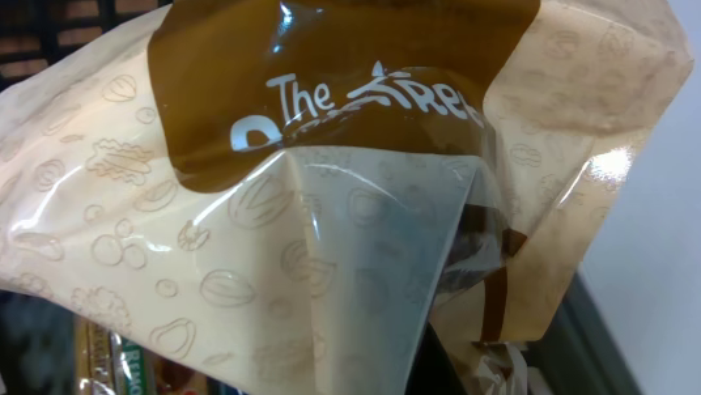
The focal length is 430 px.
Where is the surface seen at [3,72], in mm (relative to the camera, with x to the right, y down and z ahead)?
(-198, -71, 250)

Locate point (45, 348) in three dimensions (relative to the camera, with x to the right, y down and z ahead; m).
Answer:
(-0.221, 0.110, 0.314)

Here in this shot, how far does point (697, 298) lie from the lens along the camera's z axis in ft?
0.864

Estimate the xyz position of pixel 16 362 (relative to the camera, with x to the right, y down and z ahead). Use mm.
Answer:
(-232, 115, 302)

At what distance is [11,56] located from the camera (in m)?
0.245

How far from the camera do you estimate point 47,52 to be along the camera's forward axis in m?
0.251

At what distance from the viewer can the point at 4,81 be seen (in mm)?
255

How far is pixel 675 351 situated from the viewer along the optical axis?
0.273 metres

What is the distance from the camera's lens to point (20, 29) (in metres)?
0.234

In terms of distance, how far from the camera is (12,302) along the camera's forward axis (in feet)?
1.033

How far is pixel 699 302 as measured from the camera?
26.3cm

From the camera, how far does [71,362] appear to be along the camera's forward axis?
1.039 ft
